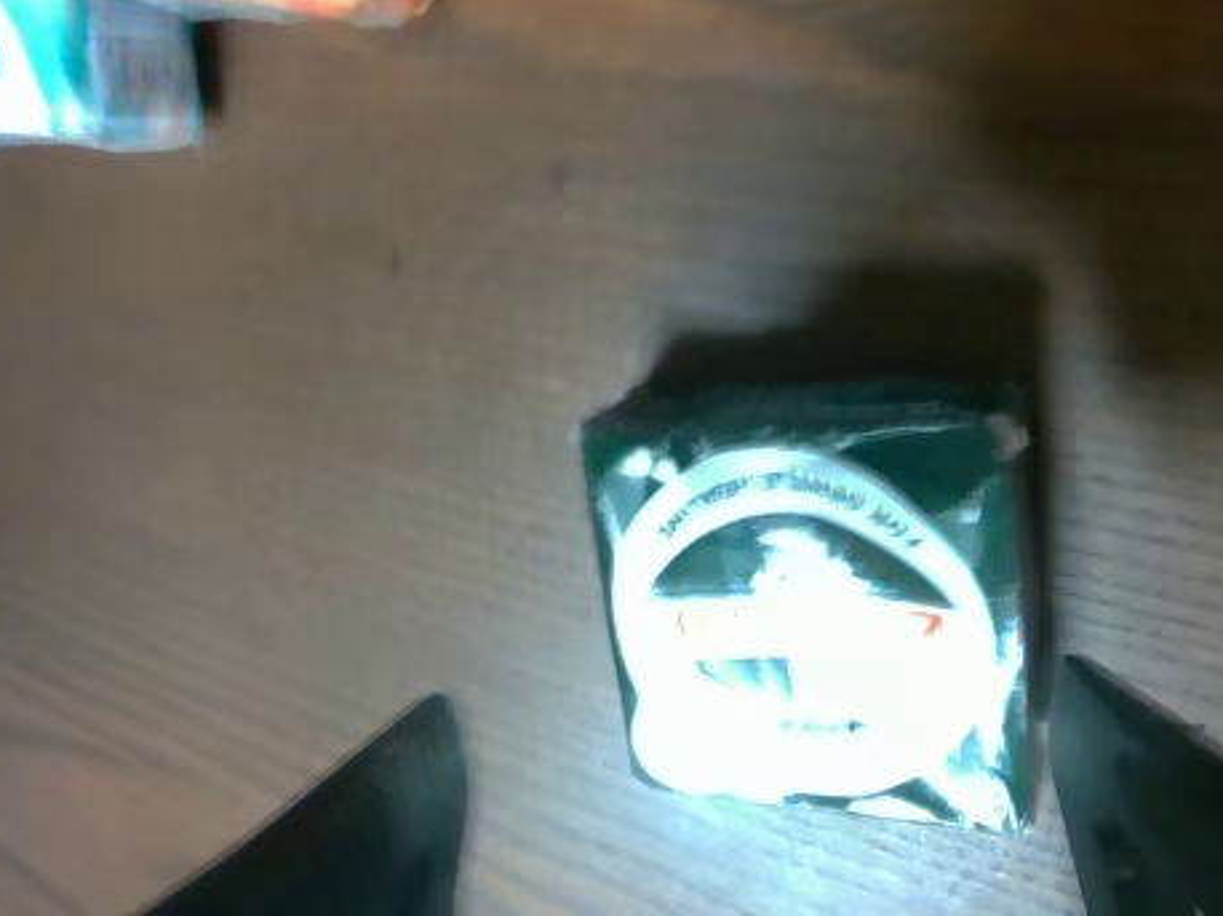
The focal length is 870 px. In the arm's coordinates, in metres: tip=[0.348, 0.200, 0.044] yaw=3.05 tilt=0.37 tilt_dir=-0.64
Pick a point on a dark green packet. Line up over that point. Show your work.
Dark green packet: pixel (815, 530)
Spot straight below the gripper: (791, 636)
Offset right in the image ≈ 0.004 m
Offset up in the image ≈ 0.016 m
Image right, in the arm's axes = (cos(yaw), sin(yaw)) = (cos(3.05), sin(3.05)) = (-0.996, 0.091)
Image up, in the arm's axes = (-sin(yaw), cos(yaw)) = (-0.091, -0.996)
Move = offset right · image right + offset up · image up = 0.004 · (-0.996, 0.091) + 0.016 · (-0.091, -0.996) = (-0.005, -0.016) m
Goal = tip + move = (0.348, 0.200) + (-0.005, -0.016) = (0.343, 0.184) m
Distance to move = √((-0.005)² + (-0.016)²) = 0.017 m
Lined up to begin with (within 0.02 m)? 0.017 < 0.02, so yes
